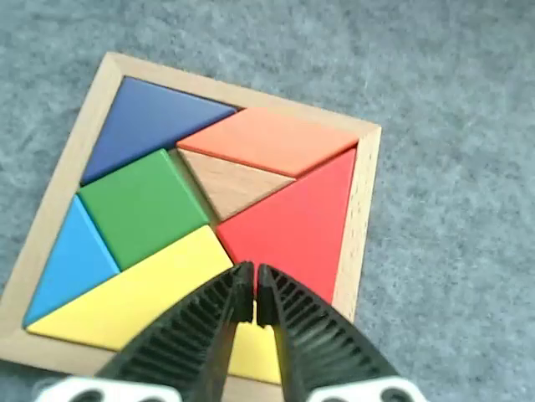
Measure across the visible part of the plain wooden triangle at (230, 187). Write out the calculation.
Actual size ≈ 2.4 cm
Endpoints: (222, 219), (237, 163)
Size in the image = √((237 - 222)² + (219 - 163)²) = 58 px
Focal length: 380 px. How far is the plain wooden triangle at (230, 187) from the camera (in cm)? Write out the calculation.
Depth = focal length × actual size / size in the image = 380 × 2.4 / 58 = 15.7 cm
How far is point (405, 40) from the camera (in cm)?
19.5
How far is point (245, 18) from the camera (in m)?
0.183
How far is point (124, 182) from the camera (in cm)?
14.2
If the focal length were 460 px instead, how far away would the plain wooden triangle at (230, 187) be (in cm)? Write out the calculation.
Depth = focal length × actual size / size in the image = 460 × 2.4 / 58 = 19.0 cm
